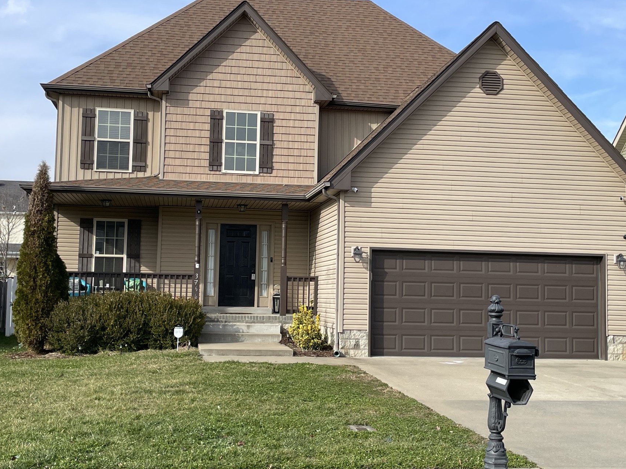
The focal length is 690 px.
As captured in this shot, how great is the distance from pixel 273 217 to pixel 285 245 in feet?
4.70

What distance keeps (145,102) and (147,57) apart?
5.28 ft

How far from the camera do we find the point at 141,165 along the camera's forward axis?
1664 cm

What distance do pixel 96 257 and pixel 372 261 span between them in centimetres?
697

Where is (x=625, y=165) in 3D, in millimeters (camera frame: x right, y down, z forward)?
(6591, -1457, 14596)

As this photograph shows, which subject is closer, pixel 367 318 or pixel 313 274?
pixel 367 318

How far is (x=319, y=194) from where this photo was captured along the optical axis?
48.2 feet

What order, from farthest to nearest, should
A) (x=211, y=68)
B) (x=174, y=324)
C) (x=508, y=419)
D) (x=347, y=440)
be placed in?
(x=211, y=68)
(x=174, y=324)
(x=508, y=419)
(x=347, y=440)

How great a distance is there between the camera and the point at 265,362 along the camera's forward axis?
12.0 meters

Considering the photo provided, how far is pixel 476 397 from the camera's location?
31.0 feet

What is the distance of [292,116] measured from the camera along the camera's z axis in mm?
16765

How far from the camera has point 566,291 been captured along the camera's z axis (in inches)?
578

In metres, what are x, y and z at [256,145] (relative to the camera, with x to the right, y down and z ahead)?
(-1.37, -2.14, 16.64)

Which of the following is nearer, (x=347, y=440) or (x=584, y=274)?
(x=347, y=440)

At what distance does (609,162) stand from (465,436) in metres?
9.81

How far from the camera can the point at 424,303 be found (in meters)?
14.3

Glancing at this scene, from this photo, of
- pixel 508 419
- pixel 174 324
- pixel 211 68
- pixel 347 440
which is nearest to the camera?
pixel 347 440

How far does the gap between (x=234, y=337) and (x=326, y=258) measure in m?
2.60

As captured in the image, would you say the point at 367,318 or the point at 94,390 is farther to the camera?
the point at 367,318

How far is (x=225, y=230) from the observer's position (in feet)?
55.5

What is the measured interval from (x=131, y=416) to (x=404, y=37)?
15370 mm

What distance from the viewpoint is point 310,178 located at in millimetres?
16712

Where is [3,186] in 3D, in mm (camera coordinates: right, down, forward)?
(-19090, -2930, 42382)
